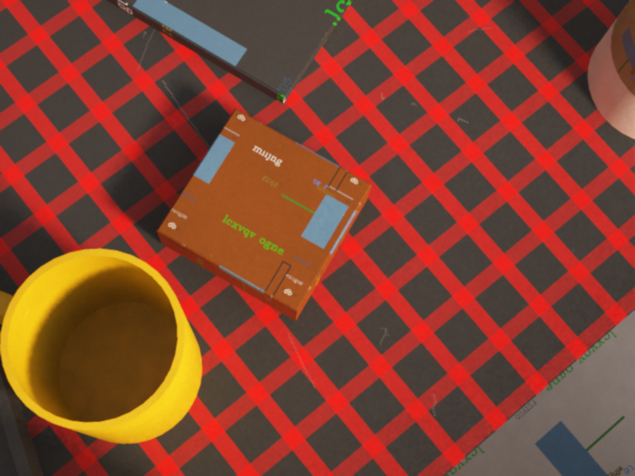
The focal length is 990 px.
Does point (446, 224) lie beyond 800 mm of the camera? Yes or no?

no

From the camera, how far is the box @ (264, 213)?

About 509 mm.

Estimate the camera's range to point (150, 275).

420 mm, roughly.

